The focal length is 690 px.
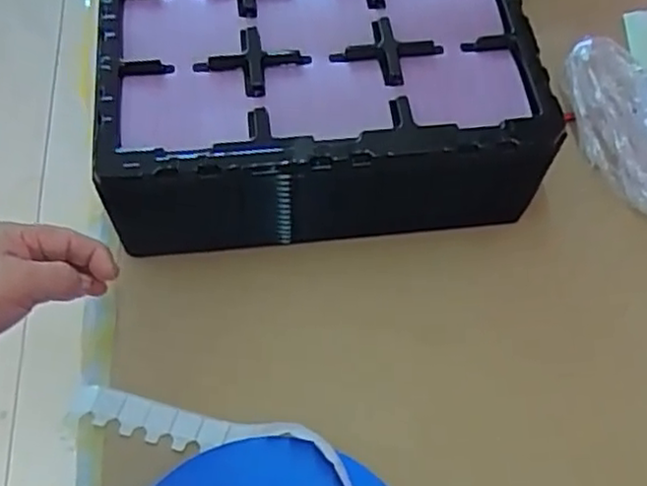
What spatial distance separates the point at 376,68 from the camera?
0.538 metres

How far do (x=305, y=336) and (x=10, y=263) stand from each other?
1.066ft

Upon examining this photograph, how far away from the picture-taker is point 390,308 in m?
0.656

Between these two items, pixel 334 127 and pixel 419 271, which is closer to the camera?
pixel 334 127

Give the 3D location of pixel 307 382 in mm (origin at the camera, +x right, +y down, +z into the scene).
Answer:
(-16, 144, 706)

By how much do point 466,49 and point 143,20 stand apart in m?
0.262

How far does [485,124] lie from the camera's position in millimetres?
511

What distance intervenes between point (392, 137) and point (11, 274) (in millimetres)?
269

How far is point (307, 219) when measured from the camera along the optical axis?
1.778 feet

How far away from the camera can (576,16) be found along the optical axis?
73.0 centimetres

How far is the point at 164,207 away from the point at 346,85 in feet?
0.551

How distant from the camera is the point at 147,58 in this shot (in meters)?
0.530

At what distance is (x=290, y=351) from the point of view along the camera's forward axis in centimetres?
69.7

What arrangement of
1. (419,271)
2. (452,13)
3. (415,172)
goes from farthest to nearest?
1. (419,271)
2. (452,13)
3. (415,172)

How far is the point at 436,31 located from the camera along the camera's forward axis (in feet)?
1.836

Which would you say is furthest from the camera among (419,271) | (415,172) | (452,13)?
(419,271)

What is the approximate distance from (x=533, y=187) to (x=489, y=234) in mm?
91

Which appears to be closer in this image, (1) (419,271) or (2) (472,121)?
(2) (472,121)

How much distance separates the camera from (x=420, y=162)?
1.623ft

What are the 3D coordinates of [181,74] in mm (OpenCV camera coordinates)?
(-109, -130, 531)

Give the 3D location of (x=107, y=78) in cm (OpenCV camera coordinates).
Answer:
(-16.2, -12.4, 51.8)

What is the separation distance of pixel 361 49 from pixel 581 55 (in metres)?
0.211
